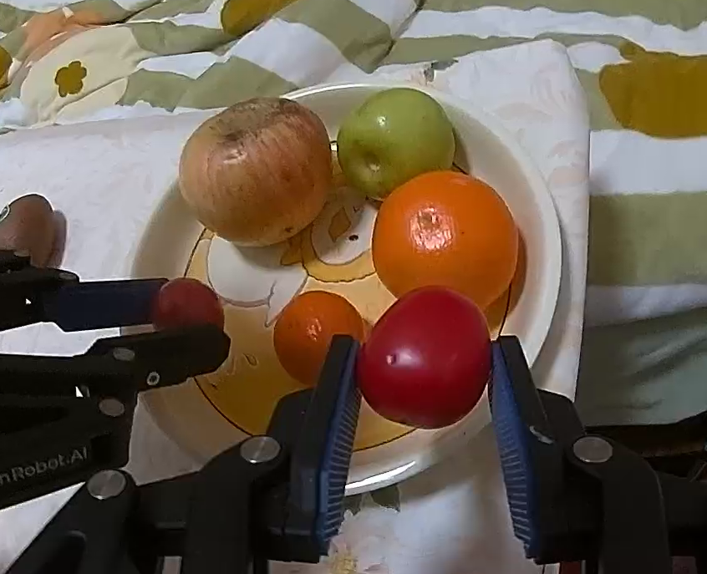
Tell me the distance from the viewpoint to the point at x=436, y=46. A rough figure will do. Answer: 57 cm
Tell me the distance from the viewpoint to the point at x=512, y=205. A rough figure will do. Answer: 21 cm
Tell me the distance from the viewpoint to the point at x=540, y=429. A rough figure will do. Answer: 8 cm
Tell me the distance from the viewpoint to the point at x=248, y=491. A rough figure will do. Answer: 7 cm
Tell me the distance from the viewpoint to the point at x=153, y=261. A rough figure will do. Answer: 25 cm
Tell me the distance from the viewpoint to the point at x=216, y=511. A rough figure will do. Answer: 7 cm
